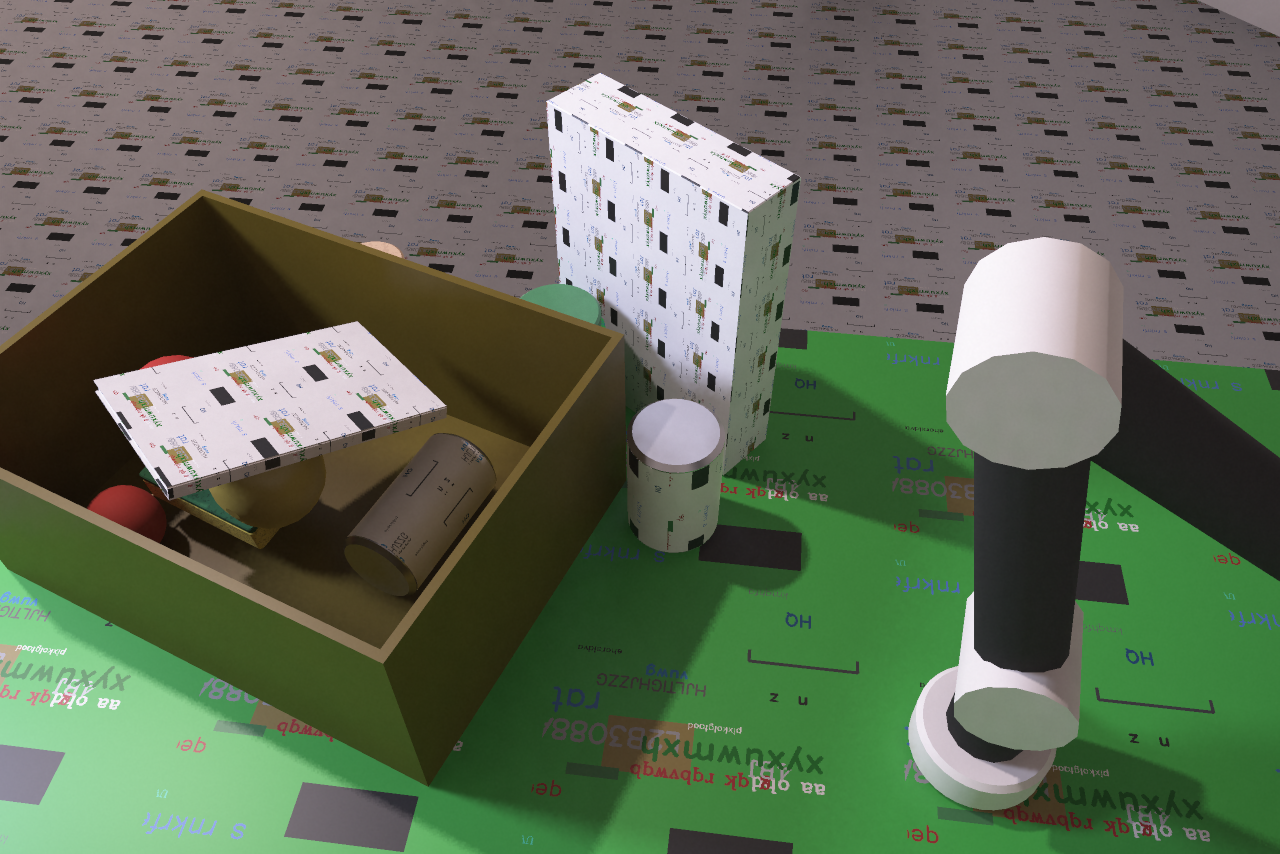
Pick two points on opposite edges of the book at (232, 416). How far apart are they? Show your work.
True size ≈ 20.4 cm
Edge pixels: (128, 440), (415, 376)
Apparent size = √((415 − 128)² + (440 − 376)²) = 294 px
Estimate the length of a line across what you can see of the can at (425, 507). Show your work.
True size ≈ 13.2 cm
Edge pixels: (367, 581), (475, 446)
Apparent size = √((475 − 367)² + (581 − 446)²) = 173 px
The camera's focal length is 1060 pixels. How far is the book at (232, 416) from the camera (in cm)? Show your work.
Depth = focal length × true size / apparent size = 1060 × 20.4 / 294 = 73.6 cm
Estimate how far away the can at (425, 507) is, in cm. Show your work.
Depth = focal length × true size / apparent size = 1060 × 13.2 / 173 = 80.9 cm
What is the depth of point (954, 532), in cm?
86.4
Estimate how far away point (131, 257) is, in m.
0.839
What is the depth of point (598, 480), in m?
0.832
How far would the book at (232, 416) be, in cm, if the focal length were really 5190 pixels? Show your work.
Depth = focal length × true size / apparent size = 5190 × 20.4 / 294 = 360.1 cm
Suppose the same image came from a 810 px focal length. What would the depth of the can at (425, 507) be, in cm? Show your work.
Depth = focal length × true size / apparent size = 810 × 13.2 / 173 = 61.8 cm
